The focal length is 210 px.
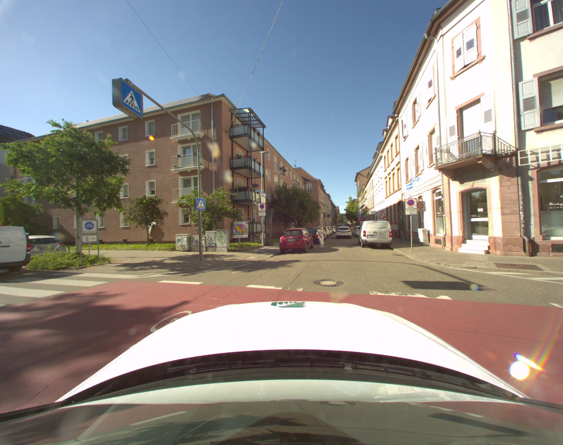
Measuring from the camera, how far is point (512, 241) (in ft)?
28.8

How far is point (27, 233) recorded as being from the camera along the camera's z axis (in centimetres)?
828

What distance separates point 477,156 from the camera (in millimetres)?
8915

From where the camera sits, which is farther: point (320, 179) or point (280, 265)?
point (320, 179)

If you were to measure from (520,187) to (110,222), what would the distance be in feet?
97.5

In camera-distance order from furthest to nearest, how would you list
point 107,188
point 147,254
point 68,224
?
1. point 68,224
2. point 147,254
3. point 107,188

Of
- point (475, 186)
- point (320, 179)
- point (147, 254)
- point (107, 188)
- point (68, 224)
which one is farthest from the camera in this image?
point (320, 179)

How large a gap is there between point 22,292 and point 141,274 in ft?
9.03

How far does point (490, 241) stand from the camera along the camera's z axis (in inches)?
370

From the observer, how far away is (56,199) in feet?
35.3

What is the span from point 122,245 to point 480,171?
90.6ft

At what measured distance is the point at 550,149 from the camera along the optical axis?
820 centimetres

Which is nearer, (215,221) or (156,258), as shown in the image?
(156,258)

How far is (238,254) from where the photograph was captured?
1205cm

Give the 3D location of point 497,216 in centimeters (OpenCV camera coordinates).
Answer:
(923, -21, 915)

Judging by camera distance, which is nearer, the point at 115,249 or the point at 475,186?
the point at 475,186

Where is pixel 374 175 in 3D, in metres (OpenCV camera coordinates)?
(16.44, -8.44, 39.04)

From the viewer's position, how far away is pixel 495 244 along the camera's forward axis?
363 inches

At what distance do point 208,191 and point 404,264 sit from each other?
50.2 ft

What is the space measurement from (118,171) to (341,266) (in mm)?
11309

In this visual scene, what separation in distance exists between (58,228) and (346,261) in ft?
104

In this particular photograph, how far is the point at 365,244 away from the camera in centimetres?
1506

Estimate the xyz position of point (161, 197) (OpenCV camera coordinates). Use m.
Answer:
(-11.31, -2.10, 19.16)
